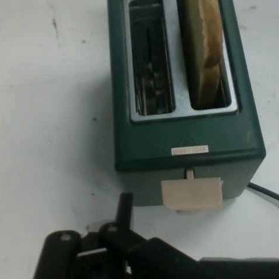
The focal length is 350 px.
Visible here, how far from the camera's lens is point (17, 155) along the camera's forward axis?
0.486 meters

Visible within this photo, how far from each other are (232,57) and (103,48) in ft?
0.881

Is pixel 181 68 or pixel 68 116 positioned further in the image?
pixel 68 116

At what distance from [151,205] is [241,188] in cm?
11.2

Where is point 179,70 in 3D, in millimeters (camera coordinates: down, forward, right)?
(-64, 322, 37)

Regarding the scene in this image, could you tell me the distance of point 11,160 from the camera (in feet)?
1.589

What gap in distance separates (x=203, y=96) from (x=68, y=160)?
0.225 m

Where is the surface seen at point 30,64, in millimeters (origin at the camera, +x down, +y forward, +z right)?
(-114, 543, -165)

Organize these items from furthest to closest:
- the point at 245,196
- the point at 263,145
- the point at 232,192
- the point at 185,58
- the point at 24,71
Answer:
the point at 24,71, the point at 245,196, the point at 232,192, the point at 185,58, the point at 263,145

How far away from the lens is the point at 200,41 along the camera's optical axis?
0.948 feet

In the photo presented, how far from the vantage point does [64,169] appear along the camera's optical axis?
0.471m

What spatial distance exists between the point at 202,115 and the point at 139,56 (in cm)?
14.5

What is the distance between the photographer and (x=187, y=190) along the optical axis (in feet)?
1.021

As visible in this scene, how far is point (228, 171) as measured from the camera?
0.316 meters

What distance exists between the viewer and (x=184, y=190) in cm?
31.2

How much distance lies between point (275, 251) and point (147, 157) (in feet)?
0.724

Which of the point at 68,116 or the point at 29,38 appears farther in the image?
the point at 29,38

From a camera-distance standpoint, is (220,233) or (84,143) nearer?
(220,233)

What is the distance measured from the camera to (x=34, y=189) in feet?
1.525

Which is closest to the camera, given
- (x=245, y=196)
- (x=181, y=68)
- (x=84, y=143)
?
(x=181, y=68)

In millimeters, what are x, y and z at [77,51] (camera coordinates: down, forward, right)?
(-134, 545, -95)

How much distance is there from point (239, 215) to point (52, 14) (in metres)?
0.423

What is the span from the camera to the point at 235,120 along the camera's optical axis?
0.981ft
